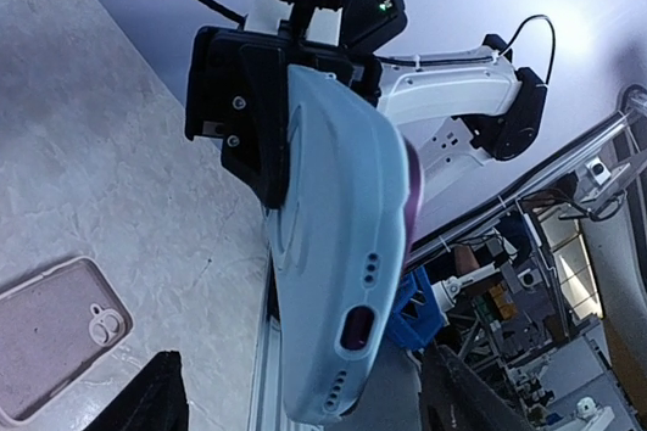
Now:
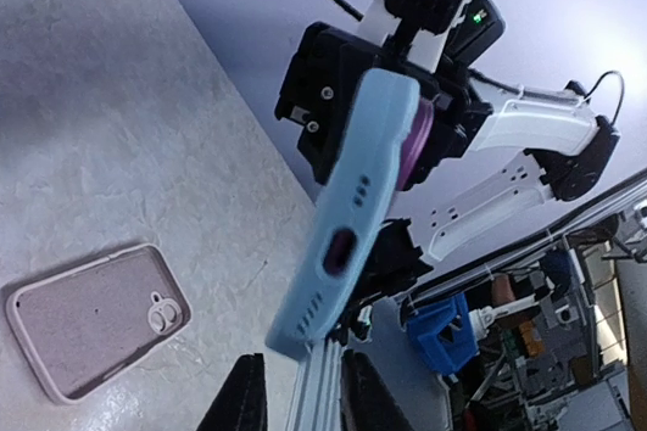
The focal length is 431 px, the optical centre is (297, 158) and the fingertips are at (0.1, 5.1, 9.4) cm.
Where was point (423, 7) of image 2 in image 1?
out of view
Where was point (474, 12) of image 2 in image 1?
[380, 1]
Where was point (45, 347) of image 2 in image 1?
out of view
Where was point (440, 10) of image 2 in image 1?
out of view
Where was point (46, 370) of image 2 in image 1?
out of view
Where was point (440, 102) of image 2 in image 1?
[355, 76]
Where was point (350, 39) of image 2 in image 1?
[246, 38]
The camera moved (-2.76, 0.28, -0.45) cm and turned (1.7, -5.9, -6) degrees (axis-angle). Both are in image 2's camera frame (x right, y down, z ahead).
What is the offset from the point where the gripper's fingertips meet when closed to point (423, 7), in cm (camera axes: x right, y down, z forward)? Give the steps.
In image 1: out of view, so can't triangulate
Depth by eye: about 19.7 cm
Right of the camera: about 6.2 cm
Down from the camera: about -7.4 cm
Offset = (right, down, depth) - fingertips = (6.2, -7.4, 19.7) - (0.1, 5.1, 9.4) = (6.1, -12.5, 10.3) cm
Is that point where the fingertips would close? no
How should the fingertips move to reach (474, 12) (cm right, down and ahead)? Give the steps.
In image 1: (380, 1)
Lens distortion: too large to triangulate
Depth by eye: about 27.5 cm
Right of the camera: about 12.5 cm
Down from the camera: about -10.3 cm
Offset = (right, down, depth) - fingertips = (12.5, -10.3, 27.5) - (0.1, 5.1, 9.4) = (12.4, -15.4, 18.1) cm
Is that point where the fingertips would close? no
